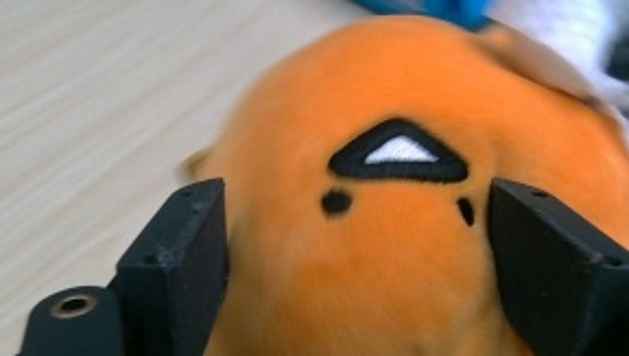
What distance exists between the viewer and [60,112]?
249 millimetres

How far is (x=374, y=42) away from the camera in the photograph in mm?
115

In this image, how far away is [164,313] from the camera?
0.219ft

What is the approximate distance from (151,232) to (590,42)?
103mm

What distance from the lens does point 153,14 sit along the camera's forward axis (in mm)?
316

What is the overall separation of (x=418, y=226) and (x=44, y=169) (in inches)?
7.70

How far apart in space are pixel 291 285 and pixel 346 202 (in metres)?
0.021

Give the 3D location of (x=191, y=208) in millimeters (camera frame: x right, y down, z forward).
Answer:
(-22, 5, 85)

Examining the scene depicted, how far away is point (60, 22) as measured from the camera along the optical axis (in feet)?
1.019

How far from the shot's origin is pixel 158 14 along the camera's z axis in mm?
316

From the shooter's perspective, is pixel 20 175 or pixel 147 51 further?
pixel 147 51

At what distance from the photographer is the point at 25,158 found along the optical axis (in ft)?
0.744

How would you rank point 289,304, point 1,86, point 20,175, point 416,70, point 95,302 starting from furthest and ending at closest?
1. point 1,86
2. point 20,175
3. point 416,70
4. point 289,304
5. point 95,302

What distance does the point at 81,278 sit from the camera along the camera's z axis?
0.182m

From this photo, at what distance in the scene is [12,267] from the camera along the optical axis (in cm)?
18.5

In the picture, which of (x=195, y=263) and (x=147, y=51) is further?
(x=147, y=51)

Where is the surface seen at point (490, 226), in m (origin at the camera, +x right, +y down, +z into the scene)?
(0.034, 0.009, 0.091)

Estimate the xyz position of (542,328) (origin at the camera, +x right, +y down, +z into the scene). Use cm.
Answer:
(3.7, 2.4, 7.6)

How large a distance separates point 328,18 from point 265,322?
0.256 meters

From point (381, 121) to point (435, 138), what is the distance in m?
0.012

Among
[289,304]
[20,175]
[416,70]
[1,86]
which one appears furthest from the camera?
[1,86]

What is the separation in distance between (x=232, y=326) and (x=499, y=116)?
0.069 m

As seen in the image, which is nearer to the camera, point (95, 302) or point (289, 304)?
point (95, 302)
